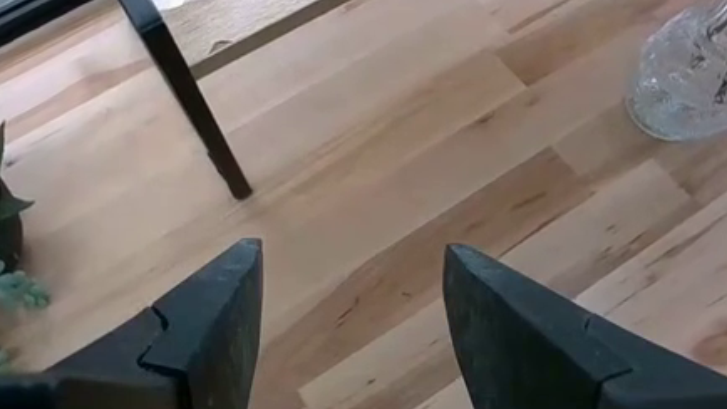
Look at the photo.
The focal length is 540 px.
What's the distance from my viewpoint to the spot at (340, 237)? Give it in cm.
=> About 36.2 cm
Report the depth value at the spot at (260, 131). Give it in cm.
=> About 39.1 cm
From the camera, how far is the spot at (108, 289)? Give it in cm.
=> About 34.7 cm
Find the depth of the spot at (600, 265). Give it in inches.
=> About 14.0 in
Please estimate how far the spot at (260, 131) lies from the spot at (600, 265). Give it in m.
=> About 0.243 m
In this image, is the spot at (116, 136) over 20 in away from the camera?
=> No
